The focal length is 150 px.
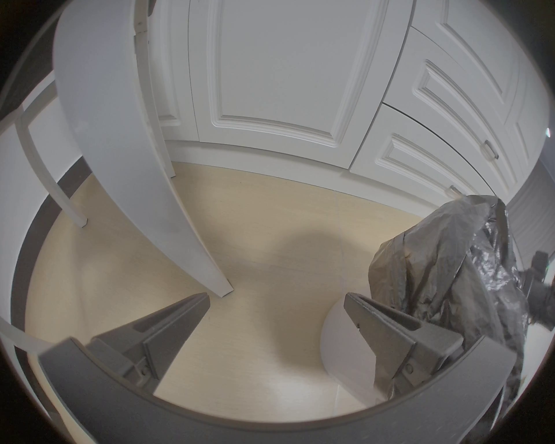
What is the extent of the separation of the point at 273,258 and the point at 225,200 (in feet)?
0.606

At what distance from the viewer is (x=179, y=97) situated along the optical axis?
0.249 metres

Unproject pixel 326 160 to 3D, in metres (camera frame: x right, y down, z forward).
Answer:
(0.121, -0.152, 0.343)

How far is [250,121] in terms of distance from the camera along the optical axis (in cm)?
29.6

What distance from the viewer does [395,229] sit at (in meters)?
0.373

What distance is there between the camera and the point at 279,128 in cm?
30.2

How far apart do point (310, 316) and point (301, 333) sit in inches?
1.37

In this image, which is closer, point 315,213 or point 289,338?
point 289,338

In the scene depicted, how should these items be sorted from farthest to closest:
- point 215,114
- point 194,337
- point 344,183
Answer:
point 344,183
point 215,114
point 194,337

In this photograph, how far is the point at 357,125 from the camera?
25.8cm

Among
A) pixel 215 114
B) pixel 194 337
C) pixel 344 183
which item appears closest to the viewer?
pixel 194 337

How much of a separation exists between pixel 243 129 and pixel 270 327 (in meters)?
0.407

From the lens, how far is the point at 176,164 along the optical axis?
41.4 cm

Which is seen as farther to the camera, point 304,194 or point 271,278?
point 304,194

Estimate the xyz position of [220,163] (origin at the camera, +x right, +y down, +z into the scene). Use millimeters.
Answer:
(-166, -175, 410)

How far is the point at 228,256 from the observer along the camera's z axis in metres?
0.278

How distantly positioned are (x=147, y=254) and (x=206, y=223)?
0.145 m

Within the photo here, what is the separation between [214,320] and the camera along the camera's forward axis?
209 millimetres

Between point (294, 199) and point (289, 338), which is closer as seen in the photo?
point (289, 338)

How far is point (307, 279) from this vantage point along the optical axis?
0.886 feet

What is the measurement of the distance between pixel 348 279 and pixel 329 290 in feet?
0.164

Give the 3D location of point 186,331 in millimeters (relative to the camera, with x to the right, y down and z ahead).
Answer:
(-50, 60, 63)

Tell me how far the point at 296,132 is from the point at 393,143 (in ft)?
0.751
